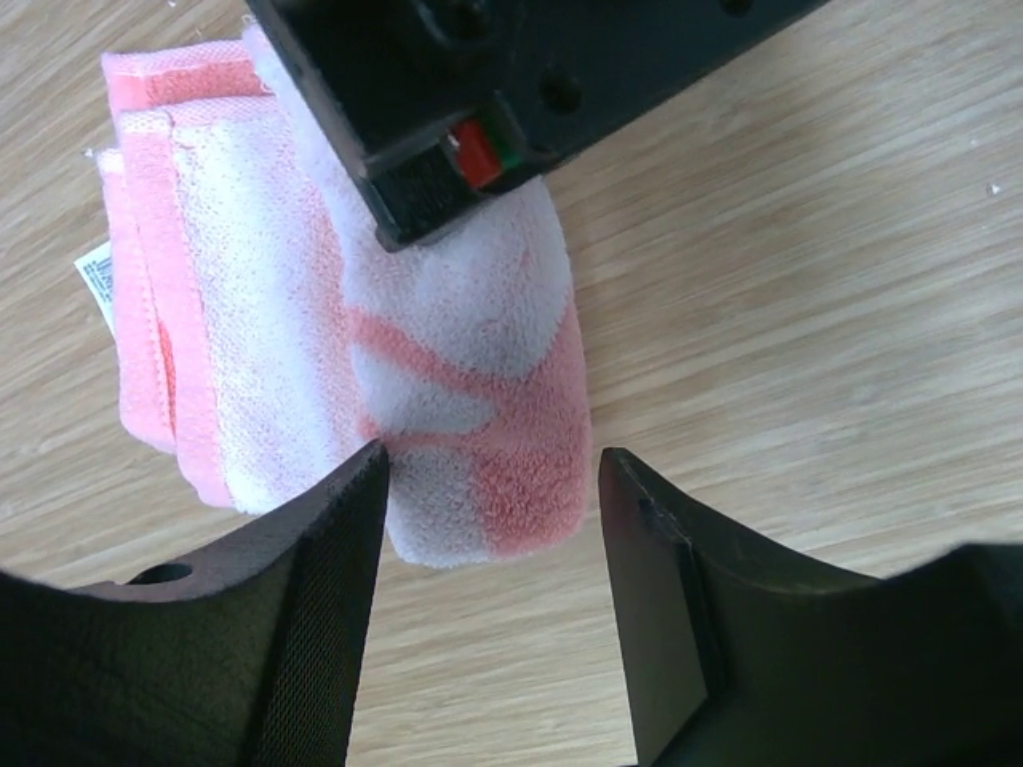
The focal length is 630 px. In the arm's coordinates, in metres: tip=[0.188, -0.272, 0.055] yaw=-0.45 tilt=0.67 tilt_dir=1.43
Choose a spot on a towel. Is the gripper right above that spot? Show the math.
Towel: pixel (282, 342)
Where the gripper would land: (502, 459)
Offset right in the picture ≈ -0.072 m
Offset up in the picture ≈ 0.022 m
Picture right, in the arm's axes = (cos(yaw), sin(yaw)) = (cos(-0.45), sin(-0.45)) = (0.900, -0.435)
Picture up, in the arm's axes = (-sin(yaw), cos(yaw)) = (0.435, 0.900)
Move = offset right * picture right + offset up * picture up = -0.072 * (0.900, -0.435) + 0.022 * (0.435, 0.900) = (-0.055, 0.051) m
Goal = tip + move = (0.188, -0.272) + (-0.055, 0.051) = (0.133, -0.221) m
Length of the move = sqrt((-0.055)^2 + 0.051^2) = 0.075 m
Lined up (within 0.02 m)? 0.075 >= 0.02, so no
